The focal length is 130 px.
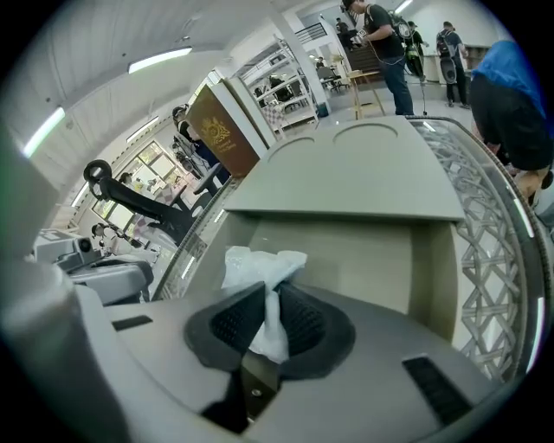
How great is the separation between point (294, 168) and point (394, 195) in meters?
0.109

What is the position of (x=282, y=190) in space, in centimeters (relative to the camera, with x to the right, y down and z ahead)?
(0.7, -3.0, 13.5)

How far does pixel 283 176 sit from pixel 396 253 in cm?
13.9

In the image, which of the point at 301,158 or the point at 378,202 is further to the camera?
the point at 301,158

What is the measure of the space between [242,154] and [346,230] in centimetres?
27.3

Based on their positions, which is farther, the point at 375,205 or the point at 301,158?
the point at 301,158

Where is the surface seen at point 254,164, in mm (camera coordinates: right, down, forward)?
(-52, -129, 297)

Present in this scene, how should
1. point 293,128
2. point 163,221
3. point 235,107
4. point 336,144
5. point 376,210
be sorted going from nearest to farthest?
point 376,210 < point 336,144 < point 235,107 < point 163,221 < point 293,128

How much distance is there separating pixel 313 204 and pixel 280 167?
9.1 cm

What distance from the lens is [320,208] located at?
0.322 feet

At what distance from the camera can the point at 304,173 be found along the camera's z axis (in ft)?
0.443

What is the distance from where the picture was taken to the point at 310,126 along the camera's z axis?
2.243 meters

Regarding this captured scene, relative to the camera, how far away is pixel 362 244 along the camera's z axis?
0.103 meters

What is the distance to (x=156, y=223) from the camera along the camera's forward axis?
2.257 feet

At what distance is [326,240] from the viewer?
12.3 centimetres

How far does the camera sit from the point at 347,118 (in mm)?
1815

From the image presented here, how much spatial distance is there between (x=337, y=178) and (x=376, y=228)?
0.193 feet

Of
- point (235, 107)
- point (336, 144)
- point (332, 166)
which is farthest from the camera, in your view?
point (235, 107)

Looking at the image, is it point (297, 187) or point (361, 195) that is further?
point (297, 187)

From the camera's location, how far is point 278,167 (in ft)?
0.568

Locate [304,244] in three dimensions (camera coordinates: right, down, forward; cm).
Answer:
(3.0, 2.7, 13.3)

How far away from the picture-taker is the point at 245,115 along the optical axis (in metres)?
0.228
